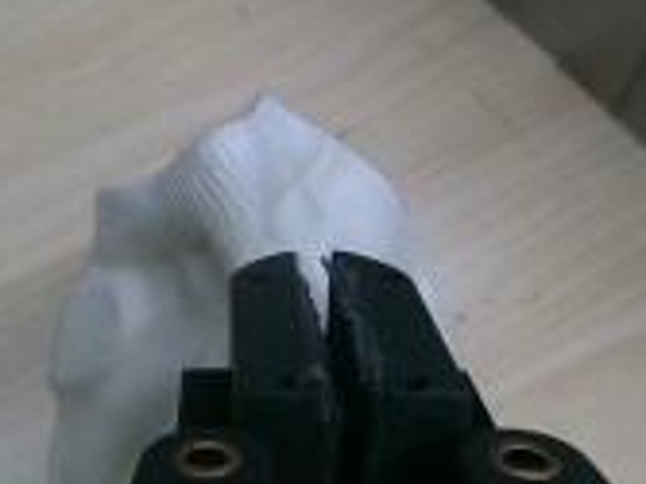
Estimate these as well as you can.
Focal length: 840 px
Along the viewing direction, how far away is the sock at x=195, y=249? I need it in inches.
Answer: 5.2 inches.
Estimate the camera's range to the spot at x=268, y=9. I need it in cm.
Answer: 25.1 centimeters.
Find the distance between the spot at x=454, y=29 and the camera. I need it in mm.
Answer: 254 millimeters.
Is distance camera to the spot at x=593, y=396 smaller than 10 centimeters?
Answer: No.
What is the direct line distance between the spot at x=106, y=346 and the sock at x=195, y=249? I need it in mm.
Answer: 24 millimeters.
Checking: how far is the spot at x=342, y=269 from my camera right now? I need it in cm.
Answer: 10.8 centimeters.
